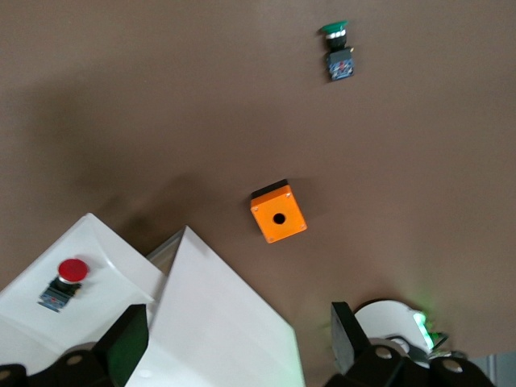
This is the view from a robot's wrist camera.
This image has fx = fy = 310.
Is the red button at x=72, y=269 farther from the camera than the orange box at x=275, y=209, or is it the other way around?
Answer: the orange box
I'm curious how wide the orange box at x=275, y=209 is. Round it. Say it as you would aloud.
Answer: three inches
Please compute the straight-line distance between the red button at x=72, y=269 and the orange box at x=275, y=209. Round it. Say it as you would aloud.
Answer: twelve inches
